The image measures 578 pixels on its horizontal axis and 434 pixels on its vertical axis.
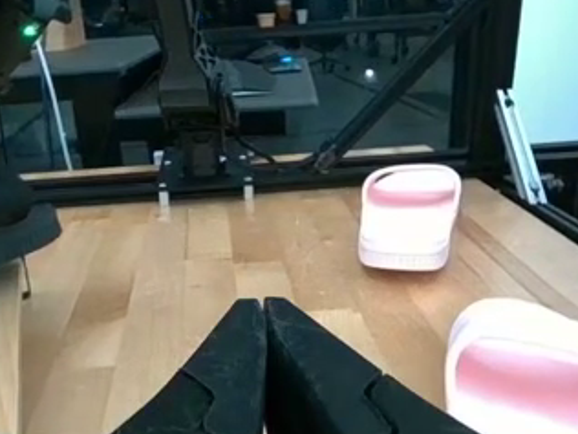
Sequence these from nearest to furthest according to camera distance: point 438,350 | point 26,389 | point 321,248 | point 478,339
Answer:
point 478,339, point 26,389, point 438,350, point 321,248

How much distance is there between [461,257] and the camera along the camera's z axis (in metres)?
0.580

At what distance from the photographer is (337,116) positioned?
99.5cm

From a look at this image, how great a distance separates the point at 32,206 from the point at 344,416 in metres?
0.415

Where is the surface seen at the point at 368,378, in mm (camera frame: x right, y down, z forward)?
(9, 20, 74)

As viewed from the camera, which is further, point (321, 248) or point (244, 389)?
point (321, 248)

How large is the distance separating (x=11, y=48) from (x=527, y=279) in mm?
448

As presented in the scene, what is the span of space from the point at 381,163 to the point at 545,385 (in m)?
0.492

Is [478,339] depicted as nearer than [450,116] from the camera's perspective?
Yes

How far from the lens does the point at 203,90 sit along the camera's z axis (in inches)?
27.70

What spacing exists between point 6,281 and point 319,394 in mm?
430

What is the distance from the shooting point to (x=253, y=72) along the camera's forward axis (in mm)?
1245

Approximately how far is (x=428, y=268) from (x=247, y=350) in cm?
46.5

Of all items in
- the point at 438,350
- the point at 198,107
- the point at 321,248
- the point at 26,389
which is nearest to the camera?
the point at 26,389

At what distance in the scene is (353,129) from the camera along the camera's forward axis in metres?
0.772

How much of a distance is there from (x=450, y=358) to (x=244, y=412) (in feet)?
0.988

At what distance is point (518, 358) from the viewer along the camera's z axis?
0.341 m

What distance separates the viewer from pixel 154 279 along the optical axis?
0.541 meters

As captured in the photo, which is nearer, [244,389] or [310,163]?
[244,389]

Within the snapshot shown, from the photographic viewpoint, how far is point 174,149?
0.782 metres

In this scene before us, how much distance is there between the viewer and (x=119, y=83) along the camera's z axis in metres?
0.969

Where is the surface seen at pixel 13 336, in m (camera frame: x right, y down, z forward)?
(-0.181, 0.079, 0.369)

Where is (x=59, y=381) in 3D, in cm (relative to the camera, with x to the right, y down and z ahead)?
(-15.9, 11.5, 39.2)
